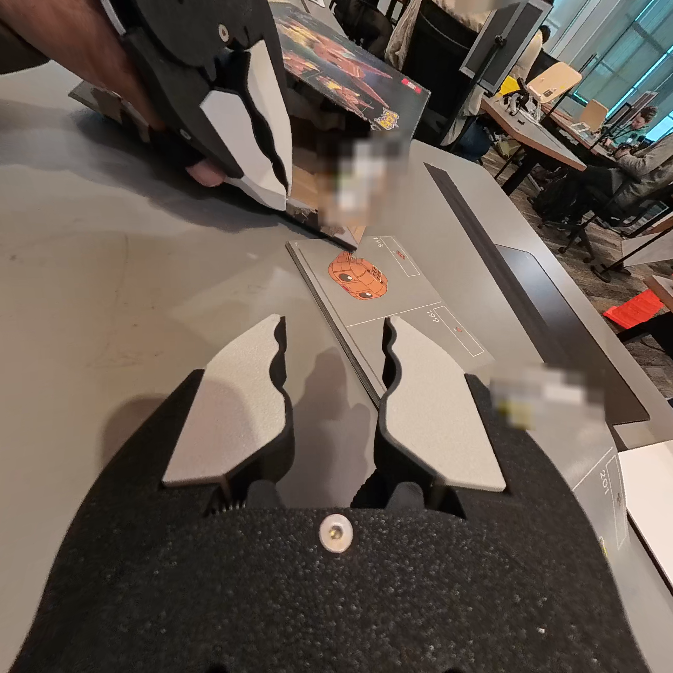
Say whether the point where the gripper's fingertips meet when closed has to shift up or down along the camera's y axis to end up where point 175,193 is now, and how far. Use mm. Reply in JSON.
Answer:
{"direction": "up", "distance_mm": 106}

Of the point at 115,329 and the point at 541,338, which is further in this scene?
the point at 541,338

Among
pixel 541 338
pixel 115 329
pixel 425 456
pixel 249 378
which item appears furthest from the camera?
pixel 541 338

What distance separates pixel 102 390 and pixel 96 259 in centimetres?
8.7

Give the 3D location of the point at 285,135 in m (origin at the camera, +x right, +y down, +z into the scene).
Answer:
(-0.036, -0.141, 0.197)

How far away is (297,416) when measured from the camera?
16.6cm

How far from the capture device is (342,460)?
0.16 metres

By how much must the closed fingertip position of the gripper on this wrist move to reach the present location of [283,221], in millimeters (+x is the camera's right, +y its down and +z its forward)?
(-48, -96, 112)

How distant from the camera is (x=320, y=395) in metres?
0.18

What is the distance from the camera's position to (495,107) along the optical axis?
181.7cm

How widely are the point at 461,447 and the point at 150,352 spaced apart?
0.16 meters

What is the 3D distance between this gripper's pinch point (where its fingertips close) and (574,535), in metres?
0.11

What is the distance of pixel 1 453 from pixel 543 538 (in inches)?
7.25

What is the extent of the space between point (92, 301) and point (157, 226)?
2.93 inches

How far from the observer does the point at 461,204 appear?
1.416 ft

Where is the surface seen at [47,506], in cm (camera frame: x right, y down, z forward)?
(-11.3, 6.6, 11.0)

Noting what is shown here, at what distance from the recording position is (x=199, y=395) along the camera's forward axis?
8.2cm

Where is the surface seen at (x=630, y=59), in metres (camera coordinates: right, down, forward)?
(4.537, -4.272, 4.353)

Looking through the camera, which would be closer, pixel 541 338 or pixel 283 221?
pixel 283 221

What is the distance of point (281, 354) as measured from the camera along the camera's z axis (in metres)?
0.10

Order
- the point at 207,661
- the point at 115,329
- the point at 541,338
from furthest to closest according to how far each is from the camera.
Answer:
the point at 541,338, the point at 115,329, the point at 207,661

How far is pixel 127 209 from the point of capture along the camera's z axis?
200 mm

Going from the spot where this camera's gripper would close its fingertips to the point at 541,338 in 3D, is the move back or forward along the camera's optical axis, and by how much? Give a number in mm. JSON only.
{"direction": "forward", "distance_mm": 167}

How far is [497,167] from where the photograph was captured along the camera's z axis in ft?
12.78

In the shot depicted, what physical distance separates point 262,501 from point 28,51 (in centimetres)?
24.8

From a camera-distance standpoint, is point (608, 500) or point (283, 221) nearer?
point (608, 500)

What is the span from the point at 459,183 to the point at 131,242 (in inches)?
19.38
